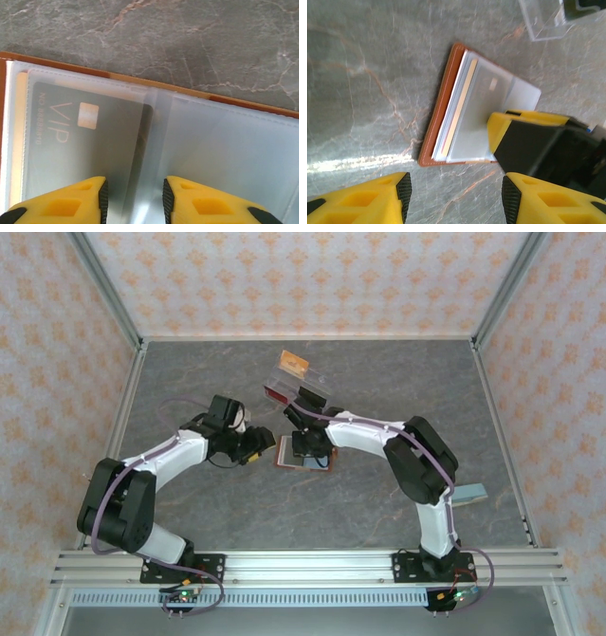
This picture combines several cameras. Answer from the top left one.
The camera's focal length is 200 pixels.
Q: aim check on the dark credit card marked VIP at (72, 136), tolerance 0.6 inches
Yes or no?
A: no
